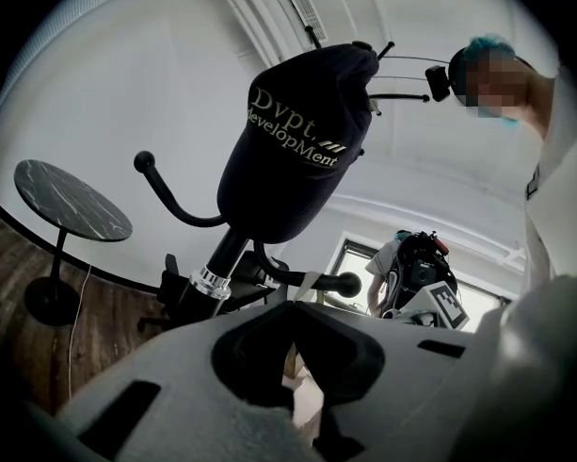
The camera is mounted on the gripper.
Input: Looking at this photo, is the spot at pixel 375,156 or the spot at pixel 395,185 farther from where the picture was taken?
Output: the spot at pixel 375,156
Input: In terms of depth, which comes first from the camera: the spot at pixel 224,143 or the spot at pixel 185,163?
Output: the spot at pixel 185,163
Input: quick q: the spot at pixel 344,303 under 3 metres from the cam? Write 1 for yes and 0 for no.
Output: 1
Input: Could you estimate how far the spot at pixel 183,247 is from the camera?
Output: roughly 1.28 metres
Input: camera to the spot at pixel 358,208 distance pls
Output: roughly 1.58 metres
